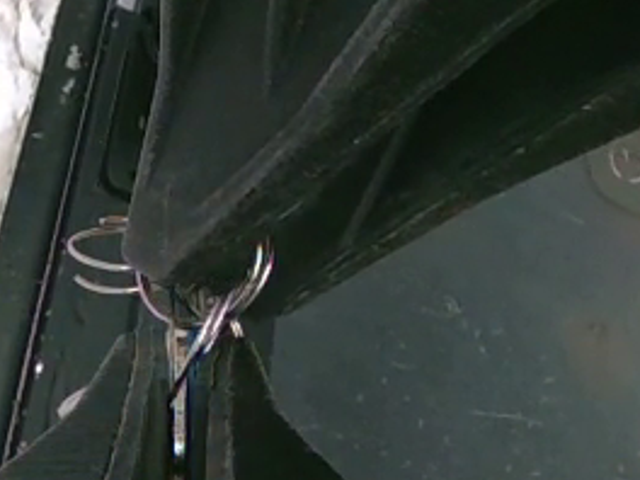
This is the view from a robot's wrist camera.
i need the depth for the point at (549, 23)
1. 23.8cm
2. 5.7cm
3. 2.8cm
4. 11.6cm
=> 4.
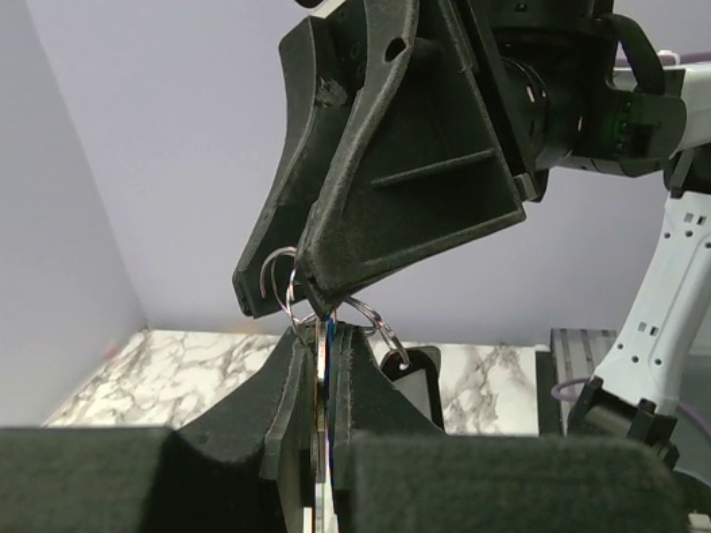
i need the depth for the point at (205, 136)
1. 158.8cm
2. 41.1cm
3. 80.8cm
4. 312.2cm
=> 3.
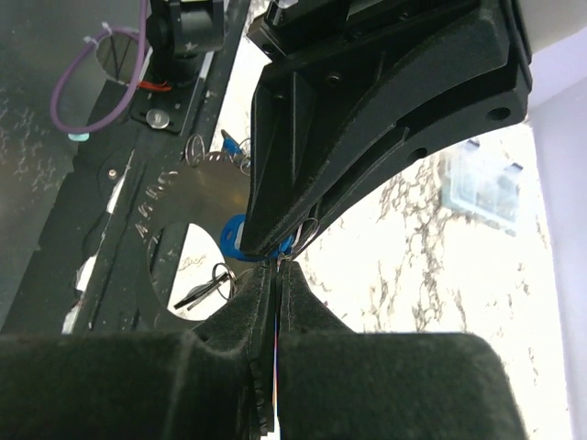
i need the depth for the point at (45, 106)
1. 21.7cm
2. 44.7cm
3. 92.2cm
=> 2.
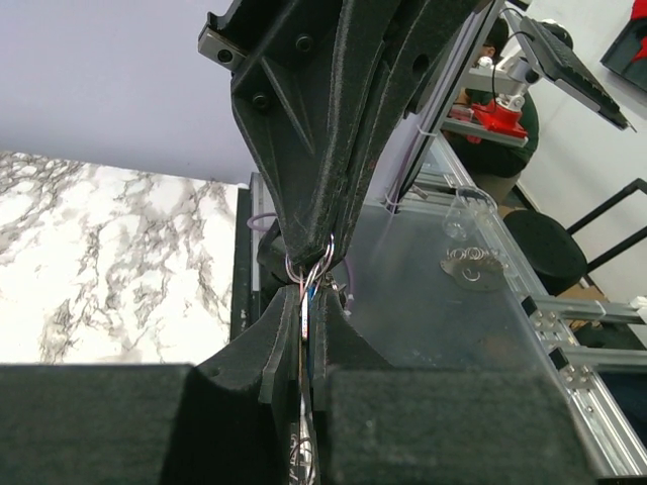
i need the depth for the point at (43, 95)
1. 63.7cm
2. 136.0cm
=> 1.
